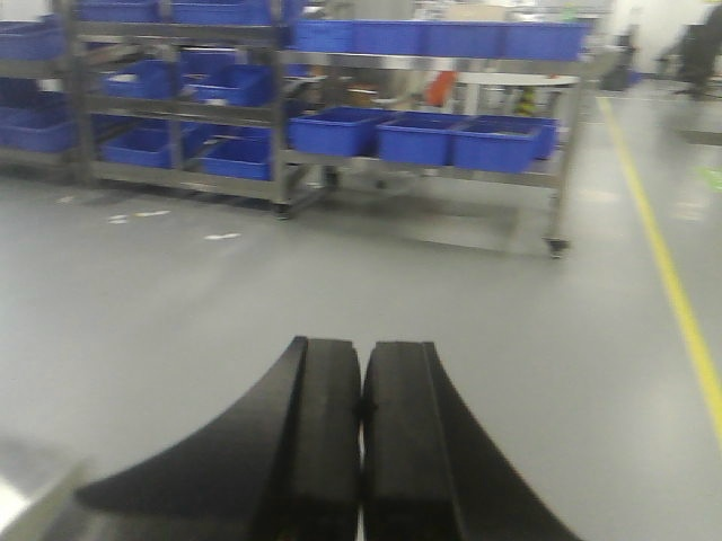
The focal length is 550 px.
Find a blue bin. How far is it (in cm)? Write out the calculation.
Pixel: (417, 138)
Edges: (380, 134), (450, 140)
Size in pixels = sqrt((450 - 380)**2 + (140 - 134)**2) = 70 px
True size ~ 33.4 cm
Distance = focal length * true size / size in pixels = 550 * 33.4 / 70 = 262.4 cm
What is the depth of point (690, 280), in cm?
233.8
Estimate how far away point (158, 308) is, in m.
2.074
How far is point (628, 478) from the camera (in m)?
1.346
